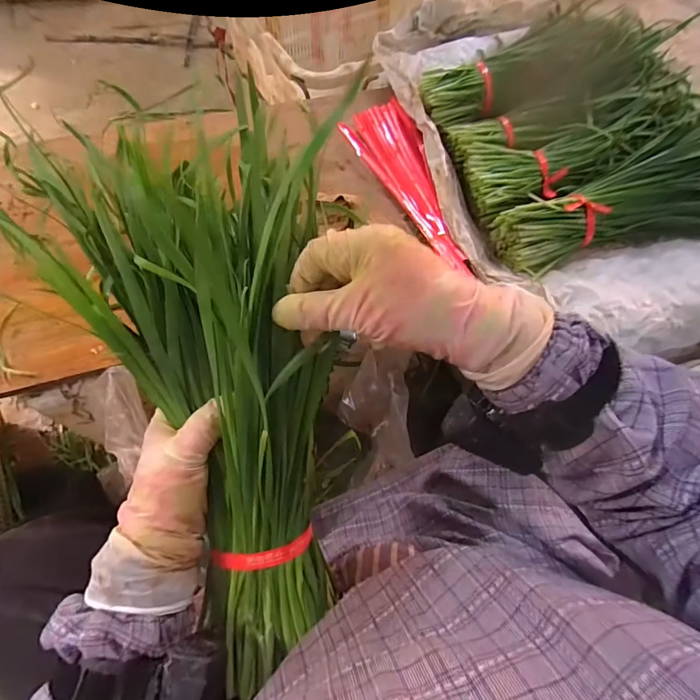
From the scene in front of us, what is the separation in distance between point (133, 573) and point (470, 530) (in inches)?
12.34

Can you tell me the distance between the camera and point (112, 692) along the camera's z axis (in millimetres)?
237

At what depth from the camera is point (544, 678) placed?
0.18m

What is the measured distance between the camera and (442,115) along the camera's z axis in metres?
0.65

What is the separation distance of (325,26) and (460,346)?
121.9 cm

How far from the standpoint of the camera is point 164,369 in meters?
0.28

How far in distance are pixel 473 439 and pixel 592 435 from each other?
0.07m

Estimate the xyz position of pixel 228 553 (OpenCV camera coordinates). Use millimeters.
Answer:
(-85, 142, 288)

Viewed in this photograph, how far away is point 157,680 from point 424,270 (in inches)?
11.35

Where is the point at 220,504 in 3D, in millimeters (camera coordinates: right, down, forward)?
(-90, 108, 287)

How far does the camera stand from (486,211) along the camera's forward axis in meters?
0.62

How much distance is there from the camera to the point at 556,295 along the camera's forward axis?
1.819ft

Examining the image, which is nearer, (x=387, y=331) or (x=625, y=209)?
(x=387, y=331)

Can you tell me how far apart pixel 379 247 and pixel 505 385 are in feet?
0.35

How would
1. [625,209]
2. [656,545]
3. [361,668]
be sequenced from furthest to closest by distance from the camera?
[625,209] → [656,545] → [361,668]

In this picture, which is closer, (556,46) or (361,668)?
(361,668)

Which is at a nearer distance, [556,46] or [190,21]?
[556,46]

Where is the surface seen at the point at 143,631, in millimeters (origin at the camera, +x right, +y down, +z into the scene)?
(-126, 172, 251)

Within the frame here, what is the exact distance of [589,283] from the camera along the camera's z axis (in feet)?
1.83

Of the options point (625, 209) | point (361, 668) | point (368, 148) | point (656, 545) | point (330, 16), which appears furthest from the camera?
point (330, 16)

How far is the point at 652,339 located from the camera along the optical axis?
523mm

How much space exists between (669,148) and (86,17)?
161.9 centimetres

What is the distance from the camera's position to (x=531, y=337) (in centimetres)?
22.4
